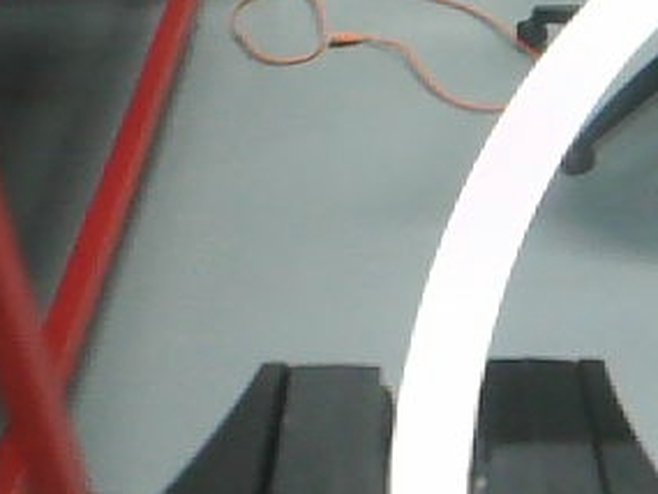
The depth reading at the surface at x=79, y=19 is 7.7 ft.
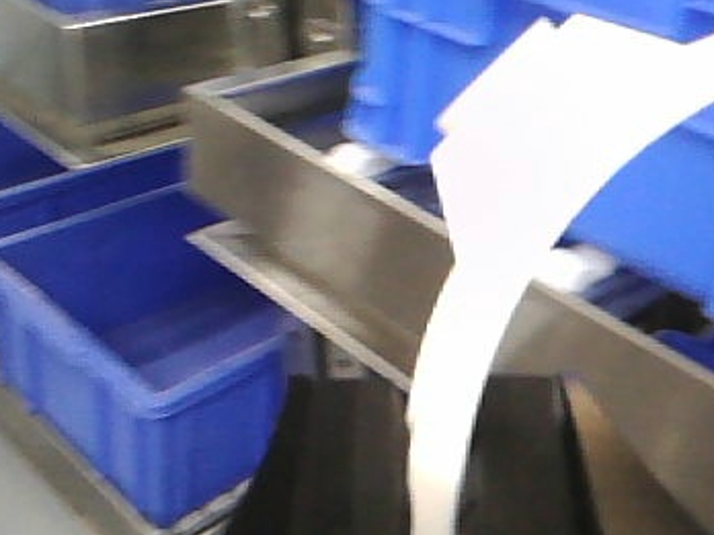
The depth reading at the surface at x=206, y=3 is 2.5 ft.
